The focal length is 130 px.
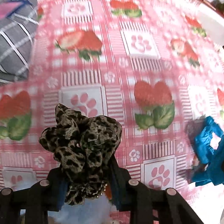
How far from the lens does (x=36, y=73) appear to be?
19.3cm

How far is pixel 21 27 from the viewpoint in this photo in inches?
5.96

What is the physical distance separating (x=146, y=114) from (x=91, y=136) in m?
0.135

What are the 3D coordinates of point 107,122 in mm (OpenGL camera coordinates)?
(-4, -8, -110)

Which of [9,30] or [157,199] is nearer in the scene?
[157,199]

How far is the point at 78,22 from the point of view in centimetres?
22.7

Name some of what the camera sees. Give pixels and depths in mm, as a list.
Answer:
- pink strawberry tablecloth [113, 65]: 216 mm
- leopard-print scrunchie [81, 142]: 95 mm

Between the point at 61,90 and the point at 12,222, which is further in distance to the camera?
the point at 61,90

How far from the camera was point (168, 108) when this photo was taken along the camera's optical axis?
8.60 inches

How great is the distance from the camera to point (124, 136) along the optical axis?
0.646 feet

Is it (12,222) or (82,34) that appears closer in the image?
(12,222)

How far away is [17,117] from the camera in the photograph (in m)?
0.174

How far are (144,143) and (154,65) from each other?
144 millimetres

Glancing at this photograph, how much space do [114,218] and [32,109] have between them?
0.234m

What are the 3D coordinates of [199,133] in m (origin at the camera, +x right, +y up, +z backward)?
(0.182, -0.038, -0.223)

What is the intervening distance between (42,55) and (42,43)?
0.107ft

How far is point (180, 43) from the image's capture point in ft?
0.848

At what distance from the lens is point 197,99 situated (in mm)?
236
